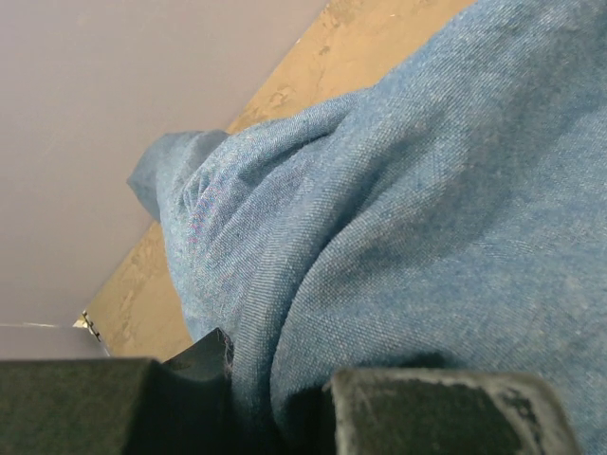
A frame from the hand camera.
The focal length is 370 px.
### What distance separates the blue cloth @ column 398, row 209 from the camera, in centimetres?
7.5 cm.

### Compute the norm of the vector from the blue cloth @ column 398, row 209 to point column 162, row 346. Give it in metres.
0.674 m.

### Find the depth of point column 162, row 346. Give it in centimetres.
65.3 cm.

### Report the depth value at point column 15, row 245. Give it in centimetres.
57.7 cm.

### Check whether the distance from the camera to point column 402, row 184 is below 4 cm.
No.

